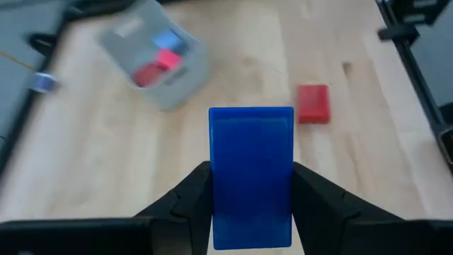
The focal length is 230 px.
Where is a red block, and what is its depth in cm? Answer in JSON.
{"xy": [313, 106], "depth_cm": 33.8}
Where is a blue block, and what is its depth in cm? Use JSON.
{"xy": [250, 131], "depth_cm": 9.3}
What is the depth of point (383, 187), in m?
0.302
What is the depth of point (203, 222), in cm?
7.6
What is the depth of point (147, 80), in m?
0.426
